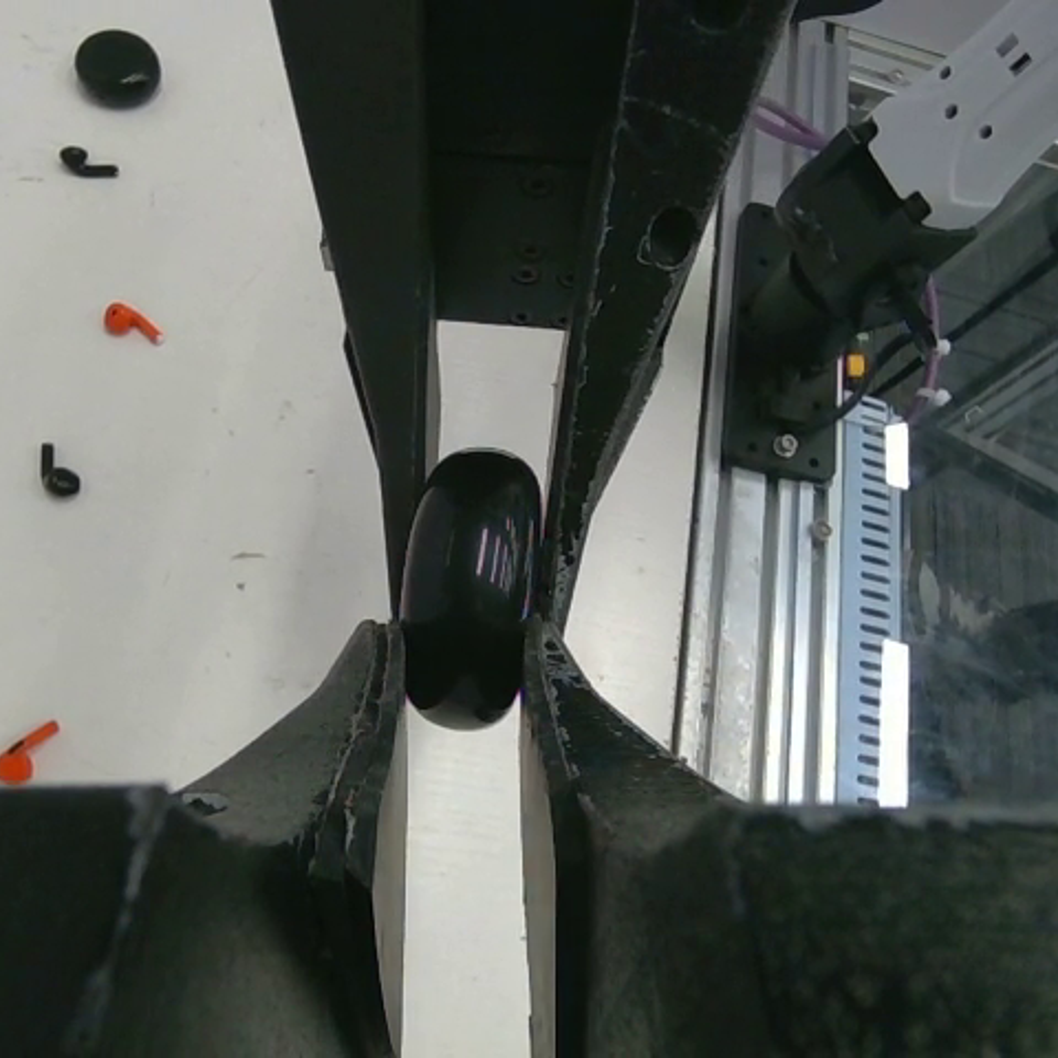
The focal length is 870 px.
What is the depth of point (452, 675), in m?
0.132
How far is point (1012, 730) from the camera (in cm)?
48.5
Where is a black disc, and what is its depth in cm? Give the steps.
Position in the image: (117, 65)
Edges: (76, 68), (159, 68)
Apparent span = 159 - 76 = 83 px
Real span ≈ 4.8 cm
Depth = focal length × real span / apparent span = 870 × 4.8 / 83 = 50.3 cm
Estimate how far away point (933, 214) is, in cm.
39.9
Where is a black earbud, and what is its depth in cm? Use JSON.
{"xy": [73, 155], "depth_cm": 49.8}
